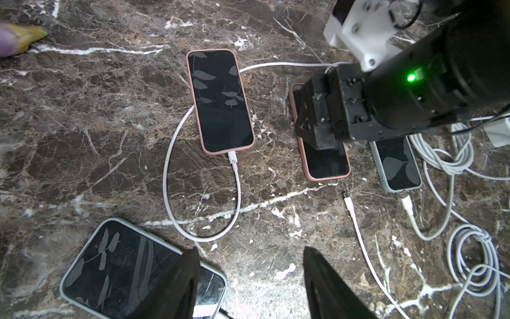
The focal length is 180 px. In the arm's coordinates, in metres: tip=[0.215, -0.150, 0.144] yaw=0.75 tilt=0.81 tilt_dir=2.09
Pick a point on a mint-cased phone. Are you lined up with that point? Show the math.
Mint-cased phone: pixel (118, 262)
Where the gripper would land, going straight down: (225, 234)
Error right in the image ≈ -0.108 m
Error up in the image ≈ -0.024 m
Image right, in the arm's axes = (cos(yaw), sin(yaw)) = (cos(0.75), sin(0.75)) = (0.732, 0.682)
Image up, in the arm's axes = (-sin(yaw), cos(yaw)) = (-0.682, 0.732)
Move = error right · image right + error up · image up = -0.108 · (0.732, 0.682) + (-0.024) · (-0.682, 0.732) = (-0.063, -0.091) m
New position = tip + move = (0.215, -0.150) + (-0.063, -0.091) = (0.152, -0.241) m
Length of the move = √((-0.063)² + (-0.091)²) = 0.111 m
Lined up (within 0.02 m)? 0.111 ≥ 0.02, so no
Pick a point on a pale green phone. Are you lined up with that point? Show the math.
Pale green phone: pixel (397, 163)
Where the gripper would land, going straight down: (225, 234)
Error right in the image ≈ 0.276 m
Error up in the image ≈ 0.095 m
Image right, in the arm's axes = (cos(yaw), sin(yaw)) = (cos(0.75), sin(0.75)) = (0.732, 0.682)
Image up, in the arm's axes = (-sin(yaw), cos(yaw)) = (-0.682, 0.732)
Move = error right · image right + error up · image up = 0.276 · (0.732, 0.682) + 0.095 · (-0.682, 0.732) = (0.137, 0.258) m
New position = tip + move = (0.215, -0.150) + (0.137, 0.258) = (0.352, 0.108) m
Length of the move = √(0.137² + 0.258²) = 0.292 m
Lined up (within 0.02 m)? 0.292 ≥ 0.02, so no
